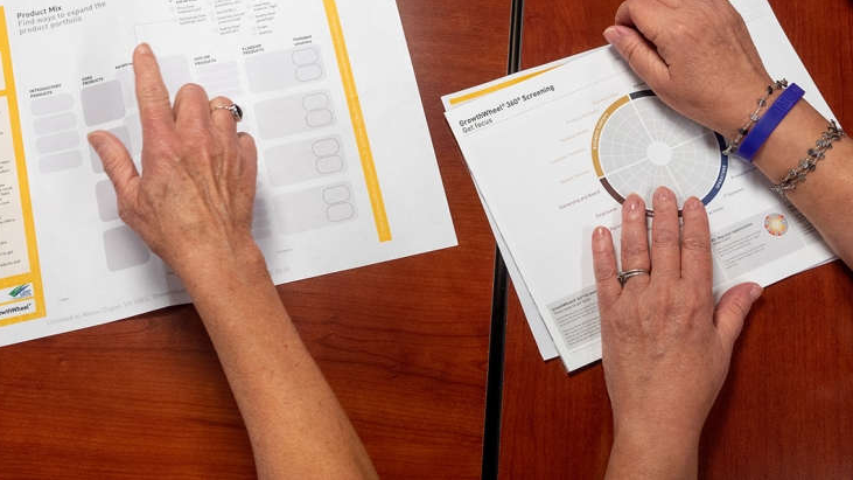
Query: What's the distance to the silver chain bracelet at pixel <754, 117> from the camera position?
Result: 57.2 cm
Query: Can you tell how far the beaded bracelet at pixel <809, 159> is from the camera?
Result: 56.6 cm
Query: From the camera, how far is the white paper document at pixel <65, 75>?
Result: 61.2 cm
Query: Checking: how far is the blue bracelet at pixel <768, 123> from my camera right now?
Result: 57.1 cm
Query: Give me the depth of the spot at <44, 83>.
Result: 61.2 cm
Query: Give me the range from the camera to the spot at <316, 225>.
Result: 59.5 cm
